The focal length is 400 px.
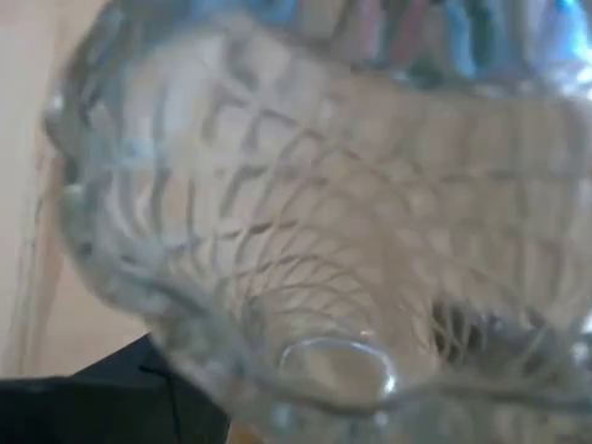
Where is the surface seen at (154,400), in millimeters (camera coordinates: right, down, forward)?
(-18, 23, 52)

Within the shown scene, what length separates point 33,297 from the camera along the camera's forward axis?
0.395ft

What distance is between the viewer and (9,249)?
12.7cm

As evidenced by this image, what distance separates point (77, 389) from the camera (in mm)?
38

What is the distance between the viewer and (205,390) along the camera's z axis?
0.069m

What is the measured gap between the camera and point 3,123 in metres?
0.148

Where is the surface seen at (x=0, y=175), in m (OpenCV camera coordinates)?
(-0.100, -0.016, 0.139)

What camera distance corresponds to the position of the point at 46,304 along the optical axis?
120mm

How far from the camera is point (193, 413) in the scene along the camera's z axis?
0.211 feet

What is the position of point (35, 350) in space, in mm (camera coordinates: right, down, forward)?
(-72, 36, 114)

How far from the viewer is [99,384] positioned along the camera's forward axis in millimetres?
42

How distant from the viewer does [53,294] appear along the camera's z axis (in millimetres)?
121
